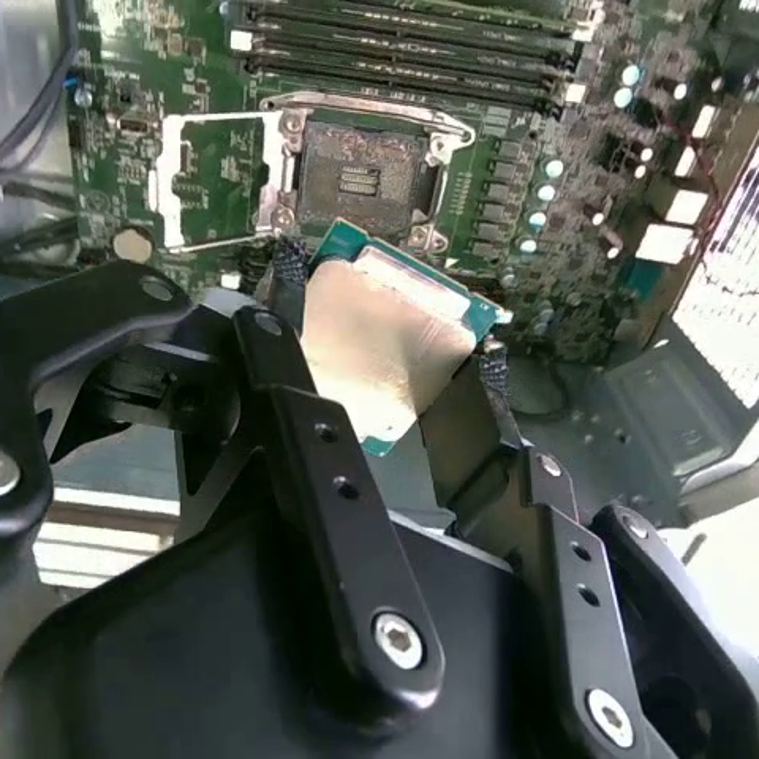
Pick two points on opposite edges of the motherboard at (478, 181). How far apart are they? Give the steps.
True size ~ 30.6 cm
Edges: (76, 181), (707, 181)
Apparent size = 707 - 76 = 631 px
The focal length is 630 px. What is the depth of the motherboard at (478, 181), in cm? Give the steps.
Depth = focal length * true size / apparent size = 630 * 30.6 / 631 = 30.6 cm
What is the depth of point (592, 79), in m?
0.282
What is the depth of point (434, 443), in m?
0.150
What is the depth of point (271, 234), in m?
0.326
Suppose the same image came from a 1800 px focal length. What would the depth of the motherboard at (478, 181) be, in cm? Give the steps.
Depth = focal length * true size / apparent size = 1800 * 30.6 / 631 = 87.3 cm
